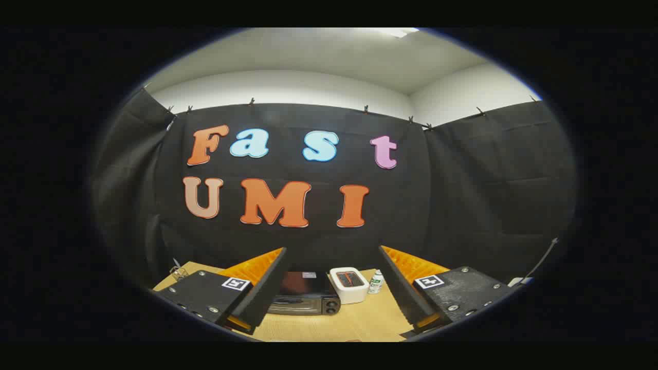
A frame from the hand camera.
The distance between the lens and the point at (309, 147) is 108 centimeters.
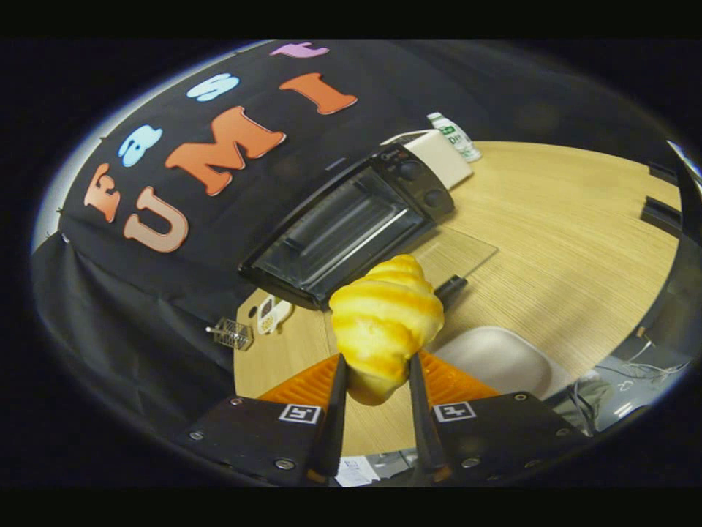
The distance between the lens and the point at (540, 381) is 15 centimeters.
